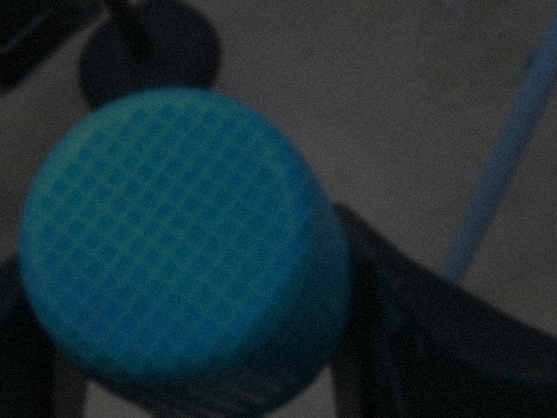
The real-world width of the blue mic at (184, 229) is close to 0.05 metres.
